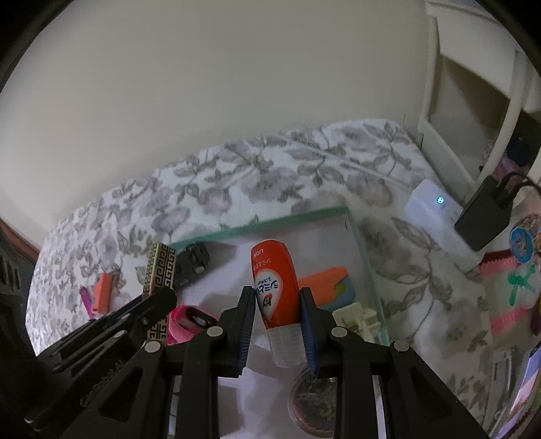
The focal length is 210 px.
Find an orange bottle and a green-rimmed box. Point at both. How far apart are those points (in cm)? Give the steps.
Orange bottle: pixel (273, 270), depth: about 11.3 cm
Green-rimmed box: pixel (322, 239), depth: about 21.3 cm
Gap in the image plane: about 5.3 cm
Depth gap = 21.3 - 11.3 = 10.0 cm
Total distance = sqrt(gap in the image plane^2 + depth gap^2) = sqrt(5.3^2 + 10.0^2) = 11.3 cm
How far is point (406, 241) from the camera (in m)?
0.19
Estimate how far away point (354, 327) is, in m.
0.13
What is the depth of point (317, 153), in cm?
28.2
